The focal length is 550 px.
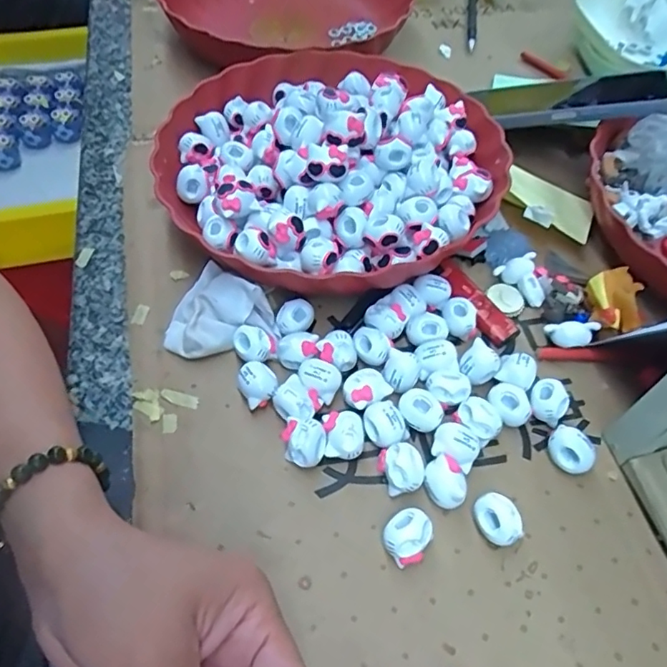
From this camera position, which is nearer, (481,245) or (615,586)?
(615,586)

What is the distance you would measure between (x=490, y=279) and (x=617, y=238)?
0.091 m

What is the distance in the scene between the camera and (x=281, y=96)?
0.441 meters

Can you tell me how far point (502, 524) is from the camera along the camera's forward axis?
0.272m

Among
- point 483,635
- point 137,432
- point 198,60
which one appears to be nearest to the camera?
point 483,635

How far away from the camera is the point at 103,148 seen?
0.461 m

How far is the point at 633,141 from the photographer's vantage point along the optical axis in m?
0.416

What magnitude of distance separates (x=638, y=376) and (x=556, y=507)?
0.345 ft

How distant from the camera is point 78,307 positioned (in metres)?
0.366

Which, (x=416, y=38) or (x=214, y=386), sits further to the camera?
(x=416, y=38)

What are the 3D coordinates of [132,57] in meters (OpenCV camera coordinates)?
(-0.195, -0.268, 0.537)

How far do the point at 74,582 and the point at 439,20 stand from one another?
61.5 cm

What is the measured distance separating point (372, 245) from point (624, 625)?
236 mm

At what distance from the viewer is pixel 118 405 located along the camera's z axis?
1.065 ft

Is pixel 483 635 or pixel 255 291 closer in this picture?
pixel 483 635

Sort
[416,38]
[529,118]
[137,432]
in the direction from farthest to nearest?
[416,38]
[529,118]
[137,432]

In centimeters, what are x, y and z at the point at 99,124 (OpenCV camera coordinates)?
(-20.3, -18.0, 47.7)

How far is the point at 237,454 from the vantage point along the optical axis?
0.305 meters

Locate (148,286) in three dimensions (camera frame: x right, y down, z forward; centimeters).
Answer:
(-12.5, -3.2, 37.2)

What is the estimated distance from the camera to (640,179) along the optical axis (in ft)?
1.332

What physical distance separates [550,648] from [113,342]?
0.966ft

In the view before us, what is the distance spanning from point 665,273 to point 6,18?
1061 millimetres

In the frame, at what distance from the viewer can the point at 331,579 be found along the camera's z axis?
0.270 meters
